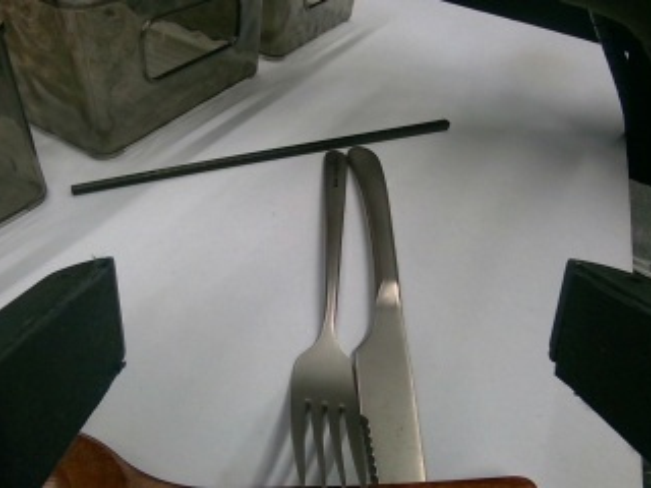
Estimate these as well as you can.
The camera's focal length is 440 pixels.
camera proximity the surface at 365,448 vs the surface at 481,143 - The surface at 365,448
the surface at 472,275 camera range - 215 mm
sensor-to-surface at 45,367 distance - 64 mm
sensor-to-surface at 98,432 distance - 133 mm
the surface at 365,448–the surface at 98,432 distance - 85 mm
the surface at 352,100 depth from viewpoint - 322 mm
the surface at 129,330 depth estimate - 161 mm
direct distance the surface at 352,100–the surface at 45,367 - 292 mm
